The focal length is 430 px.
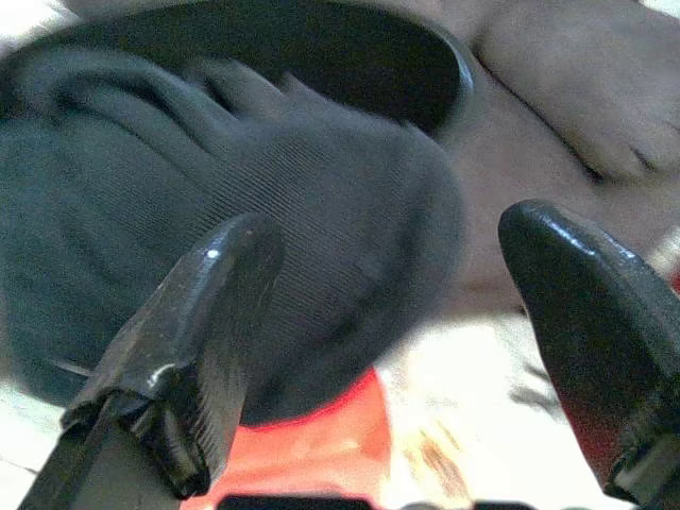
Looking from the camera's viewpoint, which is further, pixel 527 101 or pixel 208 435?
pixel 527 101

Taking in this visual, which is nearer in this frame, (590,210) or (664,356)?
(664,356)

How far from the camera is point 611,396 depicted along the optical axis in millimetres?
66

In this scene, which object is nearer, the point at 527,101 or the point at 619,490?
the point at 619,490

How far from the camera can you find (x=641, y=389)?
0.196 feet

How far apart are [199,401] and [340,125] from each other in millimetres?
97

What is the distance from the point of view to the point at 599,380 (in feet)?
0.225

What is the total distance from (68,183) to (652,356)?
0.479 ft

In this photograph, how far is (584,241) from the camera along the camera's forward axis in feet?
0.243

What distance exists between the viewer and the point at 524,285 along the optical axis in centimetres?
9.4

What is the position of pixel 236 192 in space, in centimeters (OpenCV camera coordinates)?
(-2.9, -1.6, 12.0)

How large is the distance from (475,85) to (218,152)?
206mm

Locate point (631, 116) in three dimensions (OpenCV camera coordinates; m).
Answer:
(0.433, -0.200, 0.645)

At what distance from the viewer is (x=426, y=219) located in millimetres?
137

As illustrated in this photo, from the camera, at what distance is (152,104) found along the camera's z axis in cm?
12.9

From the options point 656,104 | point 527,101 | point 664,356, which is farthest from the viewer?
point 527,101

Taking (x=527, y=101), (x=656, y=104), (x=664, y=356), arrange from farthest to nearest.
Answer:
(x=527, y=101) → (x=656, y=104) → (x=664, y=356)

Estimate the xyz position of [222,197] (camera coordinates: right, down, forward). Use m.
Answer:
(-0.033, -0.015, 0.120)

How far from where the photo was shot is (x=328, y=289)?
127 mm

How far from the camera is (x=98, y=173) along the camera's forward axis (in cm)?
12.5

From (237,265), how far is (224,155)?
0.187ft

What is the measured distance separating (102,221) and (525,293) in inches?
4.51

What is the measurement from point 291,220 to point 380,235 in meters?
0.029
